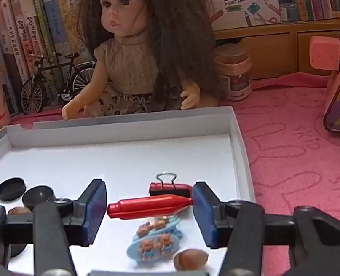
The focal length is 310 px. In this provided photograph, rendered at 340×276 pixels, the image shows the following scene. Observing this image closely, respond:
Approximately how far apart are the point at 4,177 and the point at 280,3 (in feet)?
1.509

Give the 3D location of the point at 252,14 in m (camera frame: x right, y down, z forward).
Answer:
(0.129, -0.187, 0.445)

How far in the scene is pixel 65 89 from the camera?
0.508m

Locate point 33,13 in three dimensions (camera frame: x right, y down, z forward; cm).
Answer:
(-23.0, -21.0, 46.8)

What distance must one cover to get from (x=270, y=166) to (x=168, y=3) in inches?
8.43

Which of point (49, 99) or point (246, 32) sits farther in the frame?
point (49, 99)

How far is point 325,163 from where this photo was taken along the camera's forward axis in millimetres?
290

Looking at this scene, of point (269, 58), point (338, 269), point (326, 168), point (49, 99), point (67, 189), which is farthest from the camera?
point (49, 99)

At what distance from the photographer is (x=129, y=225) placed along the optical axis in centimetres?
25.6

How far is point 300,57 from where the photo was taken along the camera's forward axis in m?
0.459

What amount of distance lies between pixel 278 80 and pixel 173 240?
32.9 centimetres

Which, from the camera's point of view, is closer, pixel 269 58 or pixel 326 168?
pixel 326 168

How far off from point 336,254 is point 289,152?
0.879 ft

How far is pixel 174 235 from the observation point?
23.1 centimetres

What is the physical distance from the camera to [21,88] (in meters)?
0.517

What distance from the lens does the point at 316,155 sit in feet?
0.996

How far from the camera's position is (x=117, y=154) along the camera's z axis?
13.97 inches
